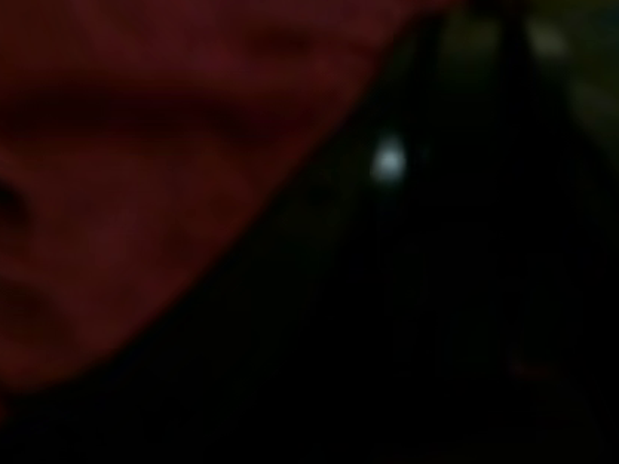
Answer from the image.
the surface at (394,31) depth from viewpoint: 11cm
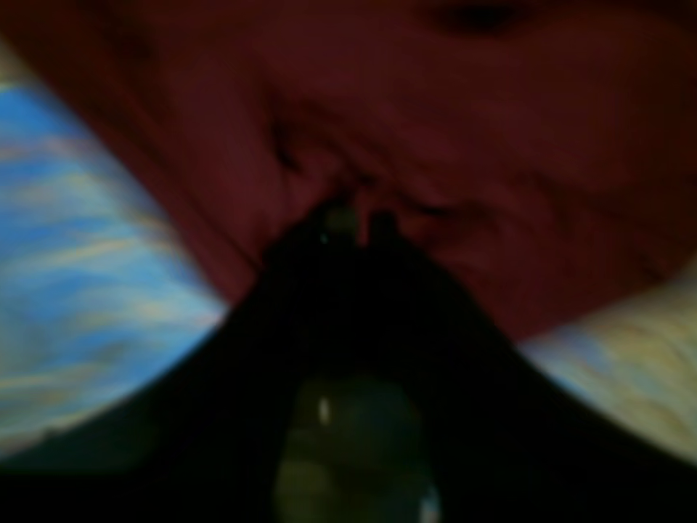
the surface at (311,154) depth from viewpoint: 11cm
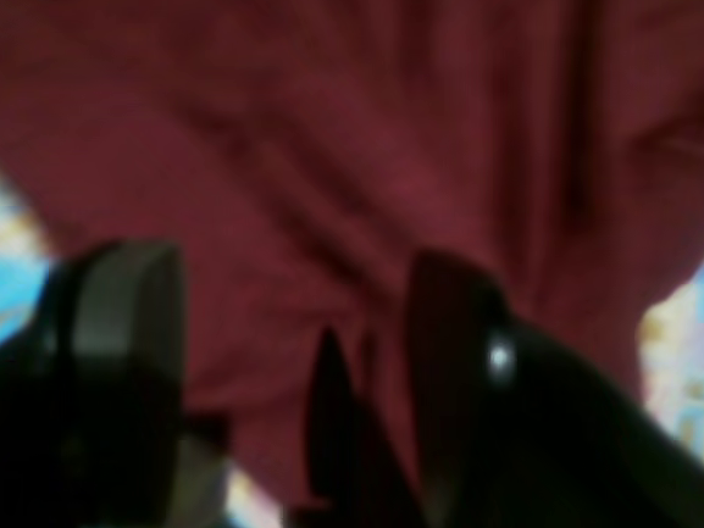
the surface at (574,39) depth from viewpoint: 24cm
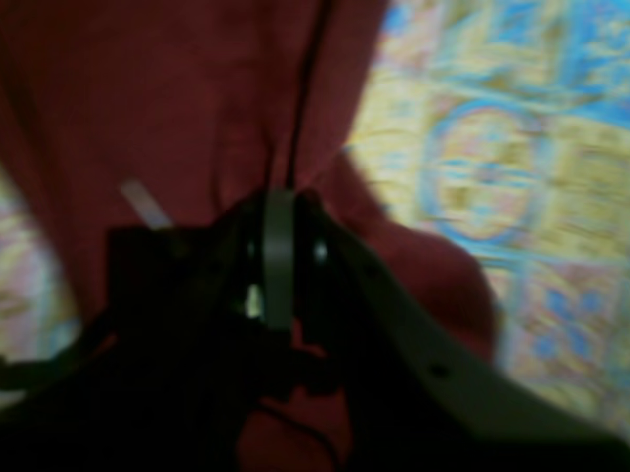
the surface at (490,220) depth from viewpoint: 23cm
